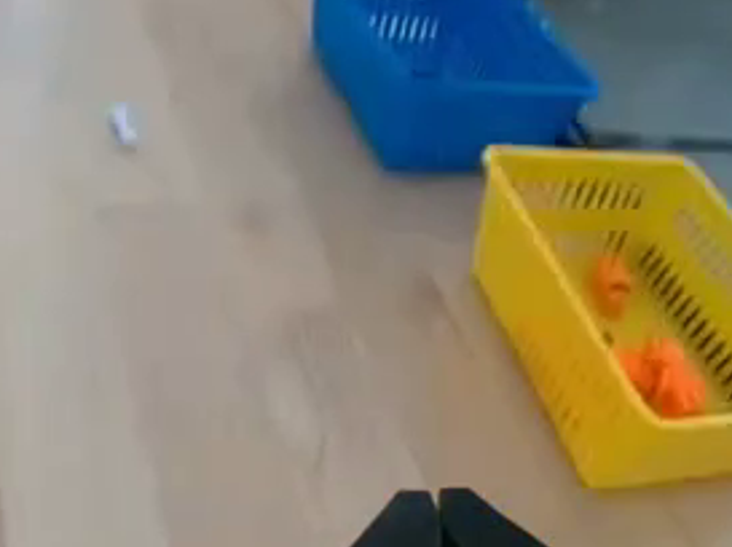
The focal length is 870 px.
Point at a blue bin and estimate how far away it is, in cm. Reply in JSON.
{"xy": [446, 49], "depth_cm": 54.3}
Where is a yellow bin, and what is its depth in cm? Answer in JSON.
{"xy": [677, 320], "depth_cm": 40.5}
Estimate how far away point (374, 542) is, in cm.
8.6
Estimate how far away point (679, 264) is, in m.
0.405
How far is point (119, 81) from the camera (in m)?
0.442
